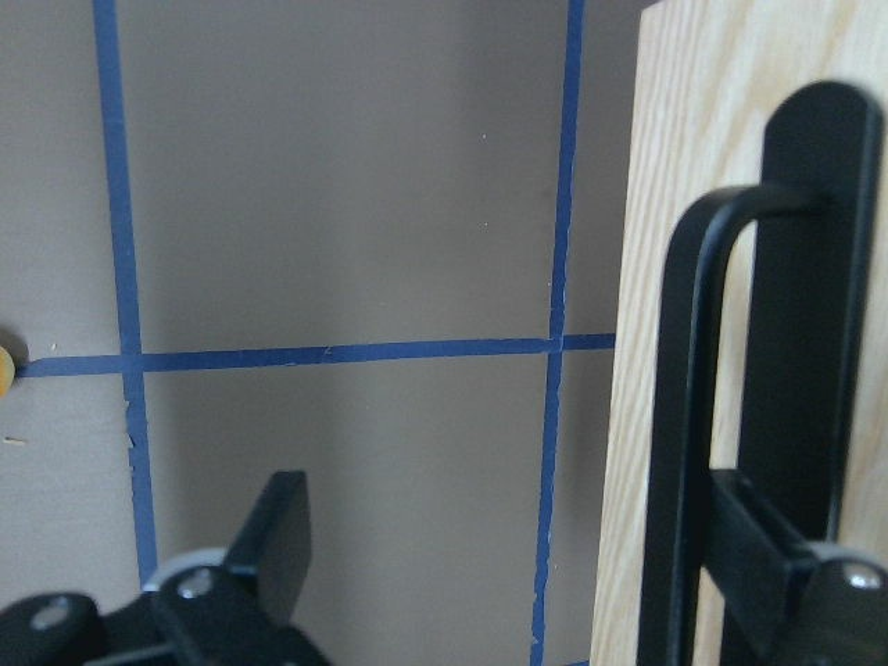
The handle at 695,416 lies roughly 0.051 metres from the fingertips.
